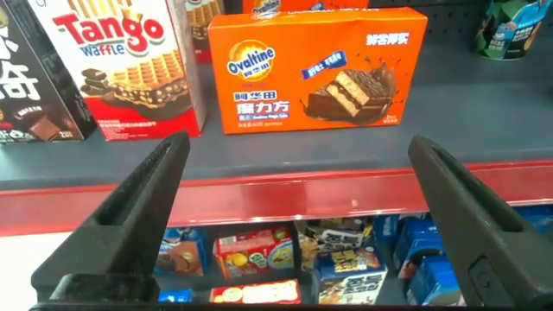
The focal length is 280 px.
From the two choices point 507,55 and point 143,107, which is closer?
point 143,107

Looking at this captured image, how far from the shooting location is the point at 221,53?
0.213 meters

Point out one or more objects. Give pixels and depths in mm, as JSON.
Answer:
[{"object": "red-and-white wafer box", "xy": [121, 60], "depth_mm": 216}, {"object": "red price strip", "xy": [285, 199], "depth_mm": 227}]

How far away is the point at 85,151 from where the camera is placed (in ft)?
0.815

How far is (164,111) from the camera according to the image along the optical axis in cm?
24.4

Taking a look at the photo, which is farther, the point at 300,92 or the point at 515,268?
the point at 300,92

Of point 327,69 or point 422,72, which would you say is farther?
point 422,72

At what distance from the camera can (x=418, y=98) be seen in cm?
31.3

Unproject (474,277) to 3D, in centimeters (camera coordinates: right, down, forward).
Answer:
(5.8, 3.5, 8.3)

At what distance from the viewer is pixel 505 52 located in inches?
15.95

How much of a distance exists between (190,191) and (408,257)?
1.428 ft

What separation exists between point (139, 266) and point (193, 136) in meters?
0.188

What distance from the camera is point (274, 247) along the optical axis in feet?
1.661

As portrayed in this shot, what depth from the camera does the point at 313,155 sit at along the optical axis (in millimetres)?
237

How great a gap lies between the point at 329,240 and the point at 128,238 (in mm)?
436

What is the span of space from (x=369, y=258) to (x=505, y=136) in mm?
239

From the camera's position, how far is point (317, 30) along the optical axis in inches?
8.17

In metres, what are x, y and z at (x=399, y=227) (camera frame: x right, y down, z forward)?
(0.236, 0.131, 0.547)
